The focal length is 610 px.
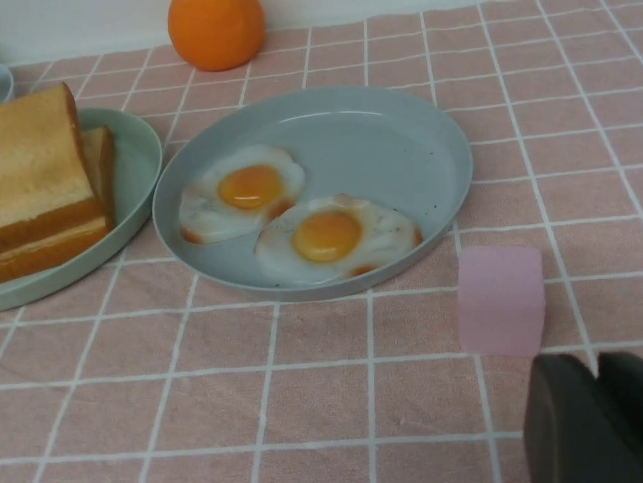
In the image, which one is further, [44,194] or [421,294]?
[44,194]

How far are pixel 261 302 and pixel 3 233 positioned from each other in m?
0.150

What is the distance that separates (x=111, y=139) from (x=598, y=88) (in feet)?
1.111

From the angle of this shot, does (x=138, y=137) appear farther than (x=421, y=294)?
Yes

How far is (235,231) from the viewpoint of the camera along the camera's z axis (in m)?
0.354

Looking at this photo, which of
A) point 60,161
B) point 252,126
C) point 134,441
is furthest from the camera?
point 252,126

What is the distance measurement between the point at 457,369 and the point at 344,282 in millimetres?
68

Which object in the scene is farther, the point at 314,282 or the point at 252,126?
the point at 252,126

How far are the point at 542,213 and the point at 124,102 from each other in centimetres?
34.4

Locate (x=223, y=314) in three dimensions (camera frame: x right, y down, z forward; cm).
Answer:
(-5.1, 3.8, 31.7)

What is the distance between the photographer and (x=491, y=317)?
0.839ft

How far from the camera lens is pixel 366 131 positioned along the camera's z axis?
1.350 ft

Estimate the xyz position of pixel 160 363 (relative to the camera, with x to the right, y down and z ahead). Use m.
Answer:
(-0.079, 0.060, 0.302)

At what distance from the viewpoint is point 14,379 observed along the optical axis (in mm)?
311

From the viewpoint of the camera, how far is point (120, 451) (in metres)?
0.271

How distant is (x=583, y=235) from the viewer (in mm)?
314

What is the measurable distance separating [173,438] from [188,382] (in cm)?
2.8

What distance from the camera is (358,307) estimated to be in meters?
0.305

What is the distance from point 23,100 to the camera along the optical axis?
408 mm

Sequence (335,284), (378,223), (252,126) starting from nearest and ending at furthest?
1. (335,284)
2. (378,223)
3. (252,126)

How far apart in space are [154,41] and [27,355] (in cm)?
34.9

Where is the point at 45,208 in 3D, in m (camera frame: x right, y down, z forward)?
(-0.153, -0.018, 0.345)

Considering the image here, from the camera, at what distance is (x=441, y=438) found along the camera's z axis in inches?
9.78
